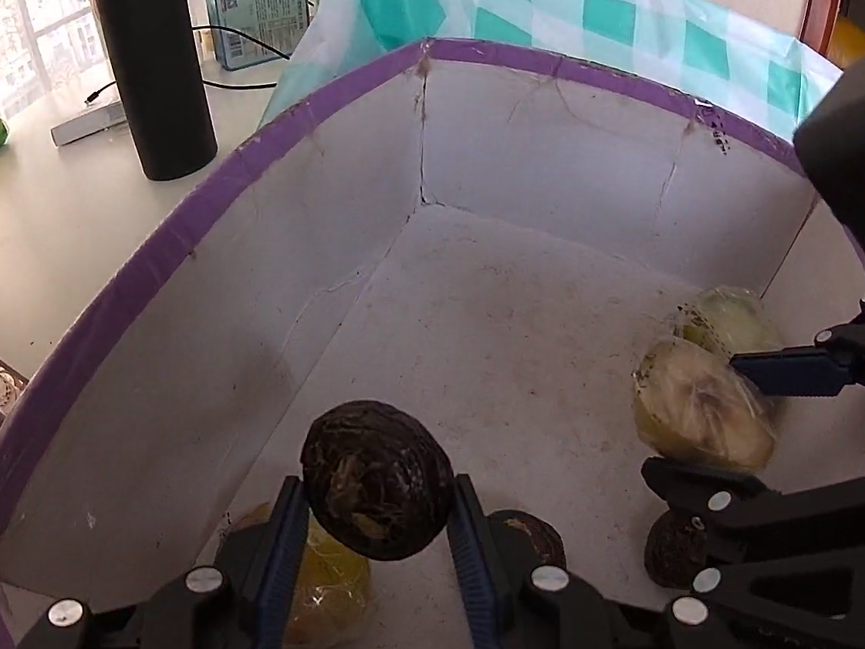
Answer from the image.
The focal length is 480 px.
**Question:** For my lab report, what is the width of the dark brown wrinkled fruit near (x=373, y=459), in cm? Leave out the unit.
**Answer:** 3.5

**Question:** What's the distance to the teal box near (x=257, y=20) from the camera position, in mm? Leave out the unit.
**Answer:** 464

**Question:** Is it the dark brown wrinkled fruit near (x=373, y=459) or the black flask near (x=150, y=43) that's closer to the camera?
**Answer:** dark brown wrinkled fruit

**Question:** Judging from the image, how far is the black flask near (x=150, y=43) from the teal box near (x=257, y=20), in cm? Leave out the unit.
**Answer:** 31.0

